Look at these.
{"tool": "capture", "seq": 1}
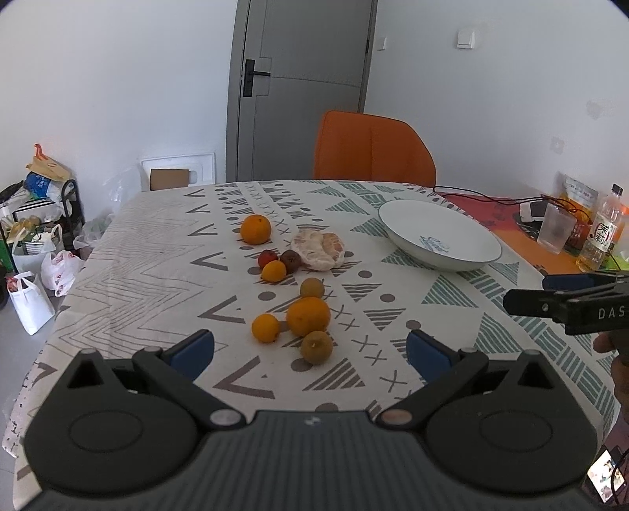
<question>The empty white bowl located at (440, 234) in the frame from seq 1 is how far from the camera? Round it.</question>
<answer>47 centimetres</answer>
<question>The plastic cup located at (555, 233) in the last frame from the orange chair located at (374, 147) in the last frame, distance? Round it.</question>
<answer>65 centimetres</answer>
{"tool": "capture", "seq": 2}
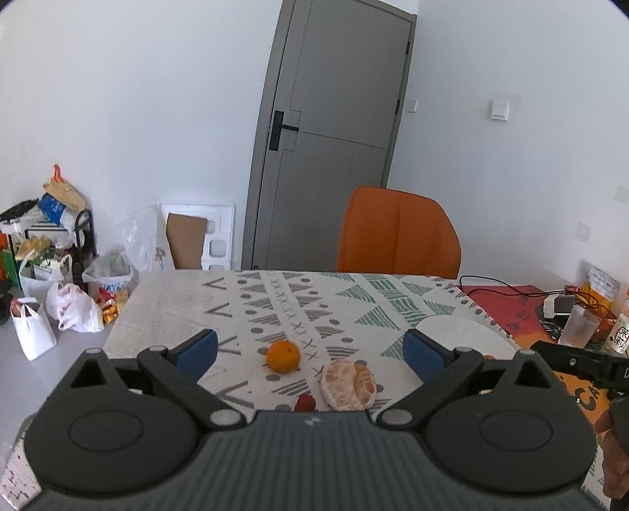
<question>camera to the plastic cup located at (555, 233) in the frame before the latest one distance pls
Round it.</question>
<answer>50 centimetres</answer>
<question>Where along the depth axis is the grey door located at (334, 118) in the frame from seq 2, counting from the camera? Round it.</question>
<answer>160 centimetres</answer>
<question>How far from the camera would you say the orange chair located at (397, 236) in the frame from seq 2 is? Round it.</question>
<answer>94 centimetres</answer>
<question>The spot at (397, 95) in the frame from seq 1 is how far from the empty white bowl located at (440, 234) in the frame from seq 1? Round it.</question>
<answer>133 centimetres</answer>
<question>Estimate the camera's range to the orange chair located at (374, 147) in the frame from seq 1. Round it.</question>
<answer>94 centimetres</answer>
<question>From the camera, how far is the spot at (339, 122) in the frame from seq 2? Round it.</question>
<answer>161 centimetres</answer>
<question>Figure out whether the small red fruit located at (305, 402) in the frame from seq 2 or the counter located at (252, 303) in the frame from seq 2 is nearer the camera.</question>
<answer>the small red fruit</answer>
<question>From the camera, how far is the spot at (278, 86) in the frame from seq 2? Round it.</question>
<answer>143 centimetres</answer>
